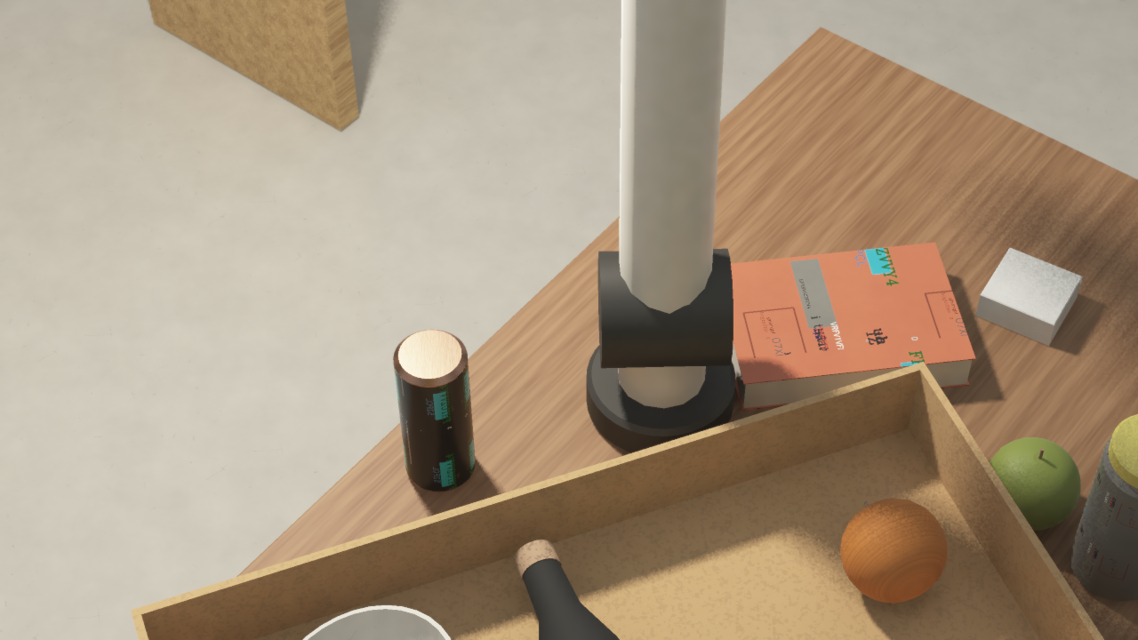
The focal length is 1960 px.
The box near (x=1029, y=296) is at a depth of 5.1 feet.
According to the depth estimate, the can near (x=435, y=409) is 4.6 feet from the camera.
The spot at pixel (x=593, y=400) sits 4.9 feet from the camera.
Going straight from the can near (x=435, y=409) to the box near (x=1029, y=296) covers 1.6 feet.
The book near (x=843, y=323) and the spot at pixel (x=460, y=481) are 1.1 feet apart.
